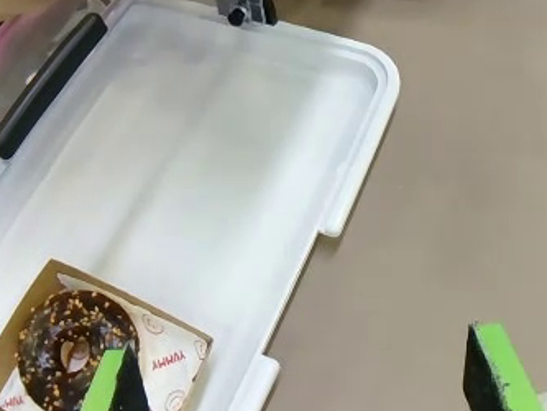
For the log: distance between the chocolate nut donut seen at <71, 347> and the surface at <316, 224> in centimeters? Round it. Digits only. 20
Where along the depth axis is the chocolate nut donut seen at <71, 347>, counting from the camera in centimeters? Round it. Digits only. 39
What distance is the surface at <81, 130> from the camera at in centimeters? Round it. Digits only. 51
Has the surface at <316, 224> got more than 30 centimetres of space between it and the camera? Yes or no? Yes.
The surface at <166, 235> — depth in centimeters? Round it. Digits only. 46
